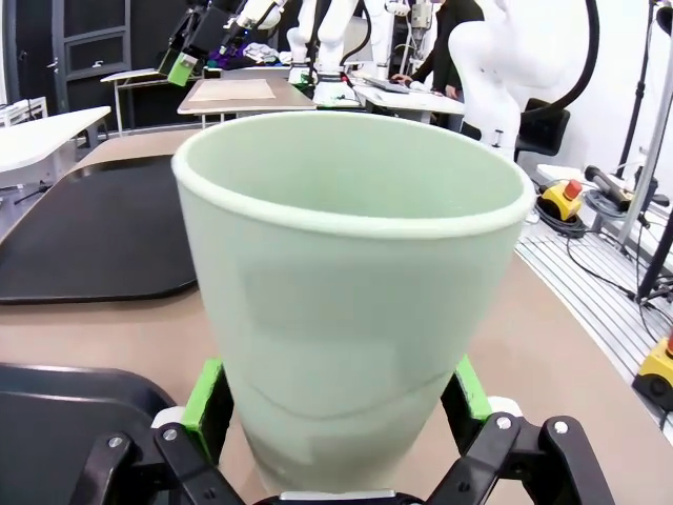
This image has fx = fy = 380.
Tell me the distance from the viewpoint to the point at (468,437). Give it in meters. Answer: 0.099
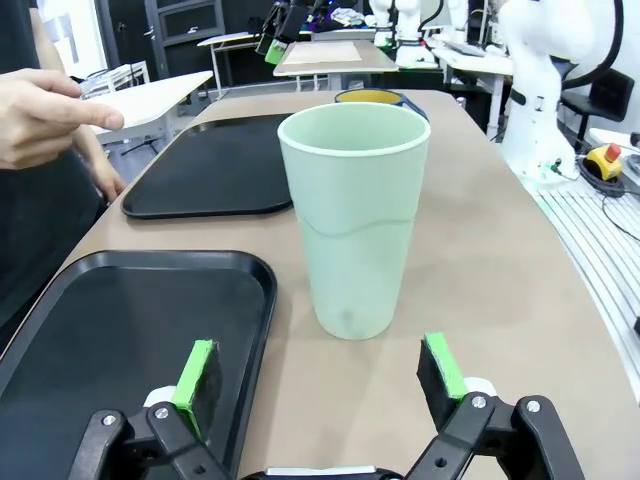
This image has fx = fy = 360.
Tell me the distance from the viewpoint to the point at (352,183). Give it in meters. Answer: 0.177
